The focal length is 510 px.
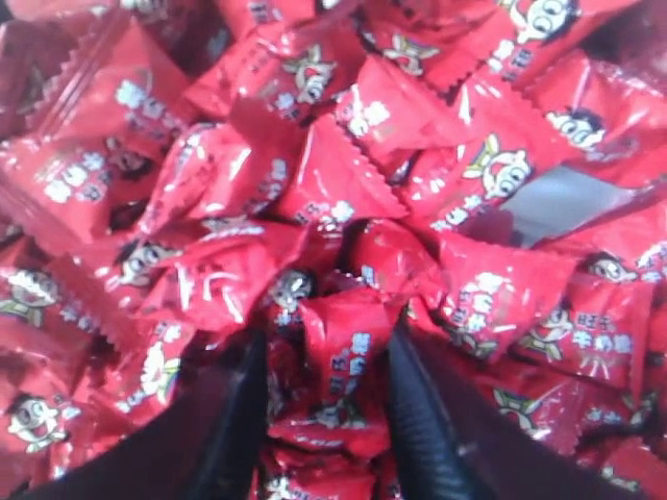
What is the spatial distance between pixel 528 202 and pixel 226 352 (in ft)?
0.27

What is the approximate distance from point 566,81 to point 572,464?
0.07 metres

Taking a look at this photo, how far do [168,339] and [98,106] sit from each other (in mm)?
51

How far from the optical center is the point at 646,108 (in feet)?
0.36

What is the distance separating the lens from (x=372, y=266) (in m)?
0.12

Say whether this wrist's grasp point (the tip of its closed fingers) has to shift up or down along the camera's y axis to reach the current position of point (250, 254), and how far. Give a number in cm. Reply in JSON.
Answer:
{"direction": "up", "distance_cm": 2.7}

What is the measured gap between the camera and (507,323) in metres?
0.12

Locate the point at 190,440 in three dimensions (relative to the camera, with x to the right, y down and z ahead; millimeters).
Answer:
(-20, 30, 72)

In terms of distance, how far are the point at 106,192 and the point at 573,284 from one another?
11.1 cm

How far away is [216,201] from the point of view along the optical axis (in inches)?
4.05

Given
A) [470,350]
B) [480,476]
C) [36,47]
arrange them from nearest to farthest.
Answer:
[480,476] → [36,47] → [470,350]

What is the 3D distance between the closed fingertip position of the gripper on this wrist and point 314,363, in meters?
0.01

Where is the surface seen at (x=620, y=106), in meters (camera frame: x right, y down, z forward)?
(0.062, -0.026, 0.111)

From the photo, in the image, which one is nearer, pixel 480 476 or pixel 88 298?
pixel 480 476

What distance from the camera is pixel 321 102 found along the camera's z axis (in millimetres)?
116

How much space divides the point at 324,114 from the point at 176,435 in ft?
0.24

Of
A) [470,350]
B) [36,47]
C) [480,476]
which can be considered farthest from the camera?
[470,350]

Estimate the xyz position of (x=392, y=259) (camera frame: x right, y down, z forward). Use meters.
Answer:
(0.014, 0.007, 0.115)

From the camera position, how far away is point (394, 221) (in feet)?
0.40

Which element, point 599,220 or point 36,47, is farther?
point 599,220

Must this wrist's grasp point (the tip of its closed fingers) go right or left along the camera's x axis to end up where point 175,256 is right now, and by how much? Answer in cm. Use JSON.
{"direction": "left", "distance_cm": 3.3}

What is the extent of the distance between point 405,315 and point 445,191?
3.0 centimetres

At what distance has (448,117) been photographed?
0.370 feet

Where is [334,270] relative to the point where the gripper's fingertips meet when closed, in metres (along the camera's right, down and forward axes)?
(0.001, -0.022, 0.000)

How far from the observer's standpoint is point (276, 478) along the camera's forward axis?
0.407 feet

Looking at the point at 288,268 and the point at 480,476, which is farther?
the point at 288,268

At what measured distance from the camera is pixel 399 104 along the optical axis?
0.365 ft
